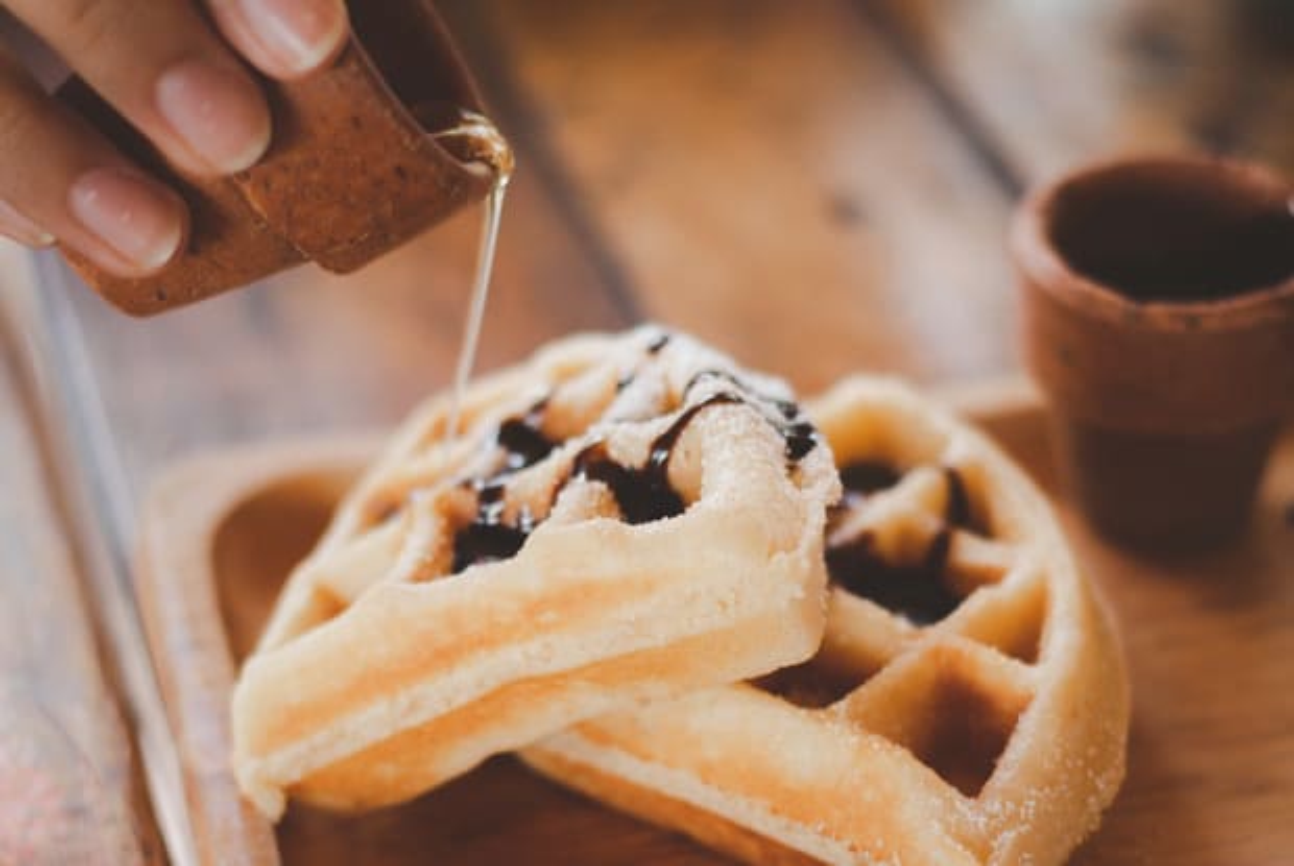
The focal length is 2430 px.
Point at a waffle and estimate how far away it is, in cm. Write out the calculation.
Position in the image: (539, 570)
Opposite edges: (234, 741), (806, 424)
Span in the image = sqrt((806 - 234)**2 + (741 - 424)**2) = 654 px
Real span ~ 8.2 cm
Depth = focal length * real span / span in the image = 2430 * 8.2 / 654 = 30.5 cm
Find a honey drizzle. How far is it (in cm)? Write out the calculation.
Position in the image: (499, 167)
Opposite edges: (445, 443), (487, 117)
Span in the image = sqrt((487 - 445)**2 + (443 - 117)**2) = 329 px
Real span ~ 4.0 cm
Depth = focal length * real span / span in the image = 2430 * 4.0 / 329 = 29.5 cm
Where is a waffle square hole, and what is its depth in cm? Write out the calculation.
Position in the image: (946, 716)
Opposite edges: (863, 693), (1009, 737)
Span in the image = sqrt((1009 - 863)**2 + (737 - 693)**2) = 152 px
Real span ~ 2.0 cm
Depth = focal length * real span / span in the image = 2430 * 2.0 / 152 = 32.0 cm
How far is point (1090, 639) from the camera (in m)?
0.32
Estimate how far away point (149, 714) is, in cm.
38.1
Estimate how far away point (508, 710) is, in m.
0.31
